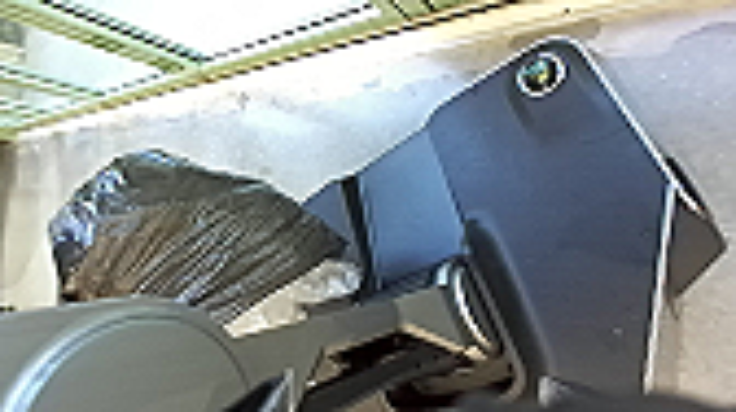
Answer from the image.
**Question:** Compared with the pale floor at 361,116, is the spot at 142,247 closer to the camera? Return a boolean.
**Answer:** true

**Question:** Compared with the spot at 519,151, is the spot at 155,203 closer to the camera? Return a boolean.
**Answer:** true

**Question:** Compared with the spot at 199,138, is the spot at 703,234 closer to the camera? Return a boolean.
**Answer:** true

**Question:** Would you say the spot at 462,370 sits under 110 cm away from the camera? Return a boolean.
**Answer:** true

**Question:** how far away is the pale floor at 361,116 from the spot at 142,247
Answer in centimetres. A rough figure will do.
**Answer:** ~68 cm

